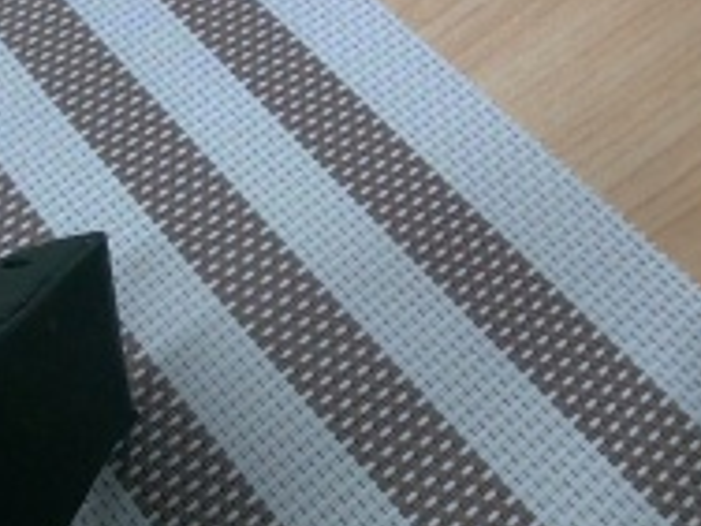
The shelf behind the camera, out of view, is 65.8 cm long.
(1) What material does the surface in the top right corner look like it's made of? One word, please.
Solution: Wood
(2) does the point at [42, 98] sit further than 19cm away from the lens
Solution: No
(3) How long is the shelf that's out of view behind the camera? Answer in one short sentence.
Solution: The shelf is 65.8 cm long.
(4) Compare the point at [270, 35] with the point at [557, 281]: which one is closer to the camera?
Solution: The point at [557, 281]
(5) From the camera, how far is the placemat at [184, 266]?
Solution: 10.9cm
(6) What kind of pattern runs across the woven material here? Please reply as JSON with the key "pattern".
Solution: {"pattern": "stripes"}
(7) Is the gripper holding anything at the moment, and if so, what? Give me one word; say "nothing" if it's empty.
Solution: nothing
